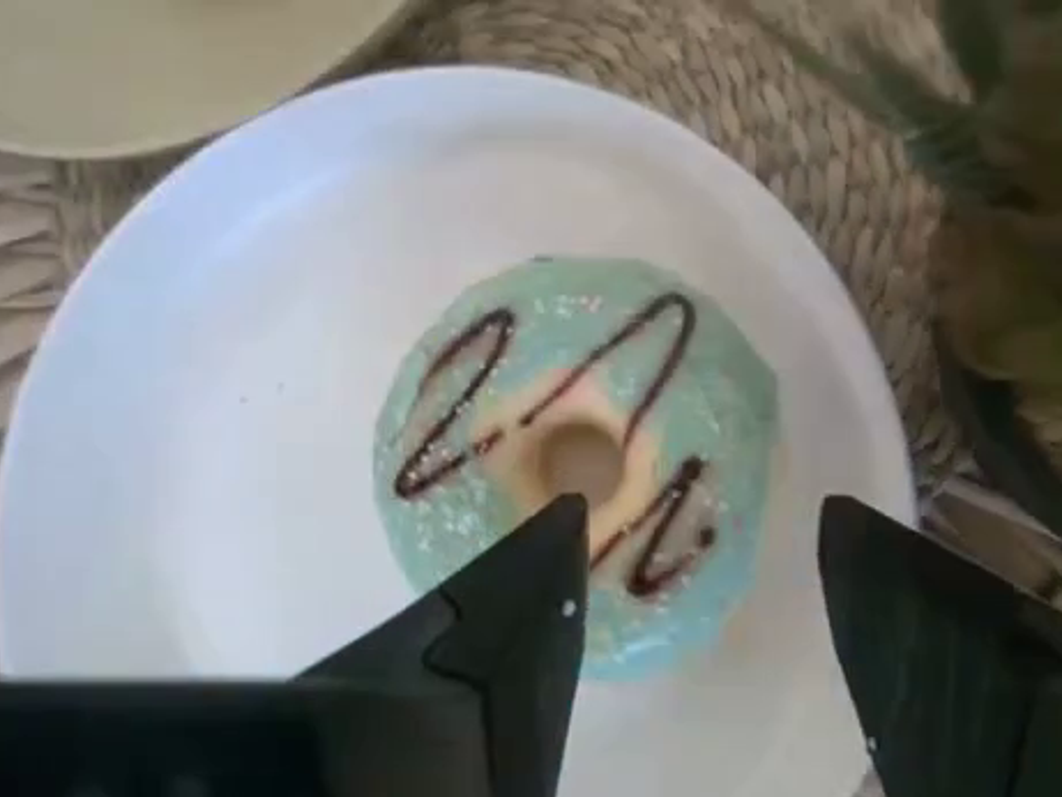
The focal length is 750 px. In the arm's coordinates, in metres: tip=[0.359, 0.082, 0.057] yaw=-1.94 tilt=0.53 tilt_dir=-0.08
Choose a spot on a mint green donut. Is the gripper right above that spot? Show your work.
Mint green donut: at (579, 450)
Spot straight below the gripper: (726, 537)
Gap right in the picture: about -0.029 m
Gap up in the picture: about 0.017 m
Picture right, in the arm's axes = (cos(yaw), sin(yaw)) = (cos(-1.94), sin(-1.94)) = (-0.361, -0.933)
Picture up, in the arm's axes = (-sin(yaw), cos(yaw)) = (0.933, -0.361)
Move = gap right * picture right + gap up * picture up = -0.029 * (-0.361, -0.933) + 0.017 * (0.933, -0.361) = (0.026, 0.021) m
Target = tip + move = (0.359, 0.082) + (0.026, 0.021) = (0.385, 0.103) m
Distance to move = sqrt(0.026^2 + 0.021^2) = 0.033 m
Lined up (within 0.02 m)? 0.033 >= 0.02, so no
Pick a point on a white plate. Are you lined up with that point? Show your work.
White plate: at (185, 461)
Spot straight below the gripper: (726, 537)
Gap right in the picture: about -0.134 m
Gap up in the picture: about 0.017 m
Picture right, in the arm's axes = (cos(yaw), sin(yaw)) = (cos(-1.94), sin(-1.94)) = (-0.361, -0.933)
Picture up, in the arm's axes = (-sin(yaw), cos(yaw)) = (0.933, -0.361)
Move = gap right * picture right + gap up * picture up = -0.134 * (-0.361, -0.933) + 0.017 * (0.933, -0.361) = (0.064, 0.119) m
Target = tip + move = (0.359, 0.082) + (0.064, 0.119) = (0.423, 0.201) m
Distance to move = sqrt(0.064^2 + 0.119^2) = 0.135 m
Lined up (within 0.02 m)? 0.135 >= 0.02, so no
